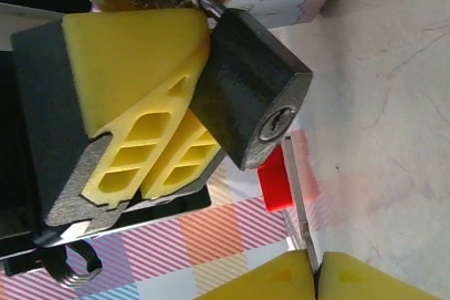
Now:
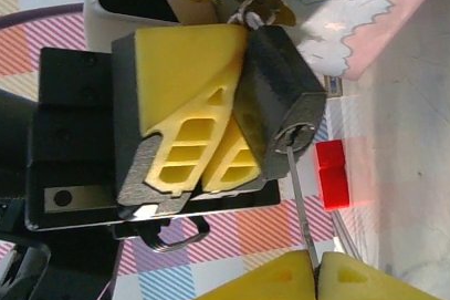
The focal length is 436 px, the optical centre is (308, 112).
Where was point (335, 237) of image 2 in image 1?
[287, 238]
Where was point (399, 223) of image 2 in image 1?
[330, 222]
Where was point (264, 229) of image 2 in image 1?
[213, 237]
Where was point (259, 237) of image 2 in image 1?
[208, 246]
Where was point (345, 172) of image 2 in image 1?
[285, 169]
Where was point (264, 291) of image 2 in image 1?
on the gripper
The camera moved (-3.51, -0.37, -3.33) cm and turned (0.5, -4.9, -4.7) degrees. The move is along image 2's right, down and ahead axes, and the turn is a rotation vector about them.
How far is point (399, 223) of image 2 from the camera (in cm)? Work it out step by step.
Match in image 1: (330, 222)
Lens distortion: small
Without the rotation = (330, 222) rotated by (-0.5, 4.9, 4.7) degrees = (358, 230)
Parallax in x = 358 − 399 = -41 px
Pixels from centre = 358 − 308 = 50 px
Depth = (focal length × move right − pixels from centre × move ahead) ÷ parallax = (436 × (-3.51) − 50 × (-3.33)) ÷ (-41) = (-1530.36 − (-166.5)) ÷ (-41) = -1363.86 ÷ (-41) = 33.3 cm
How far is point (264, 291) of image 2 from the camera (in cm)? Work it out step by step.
Match in image 1: it moves with the camera, so can't triangulate
Depth by eye ≈ 7.3 cm
